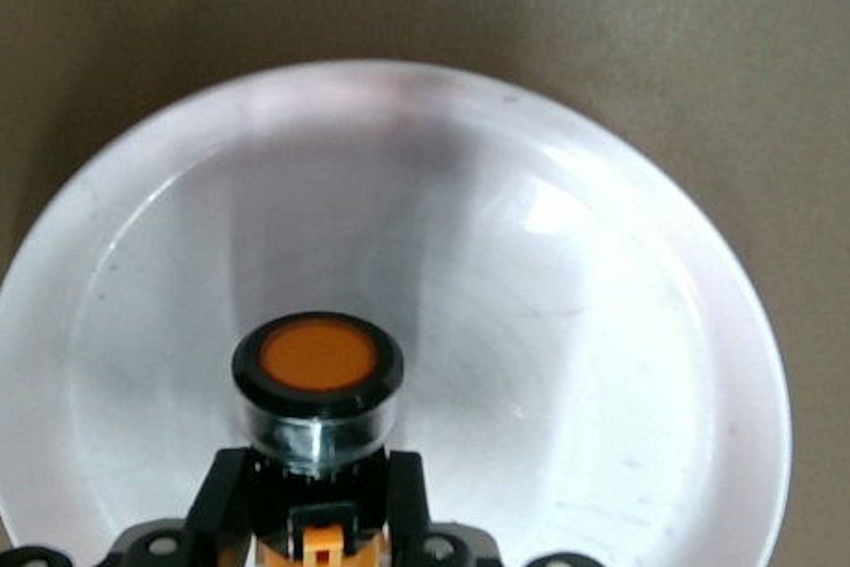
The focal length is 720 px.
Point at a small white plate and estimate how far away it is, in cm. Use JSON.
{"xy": [594, 407], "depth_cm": 17.4}
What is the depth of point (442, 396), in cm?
17.7
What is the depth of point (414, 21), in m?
0.15
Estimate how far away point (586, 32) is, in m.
0.15
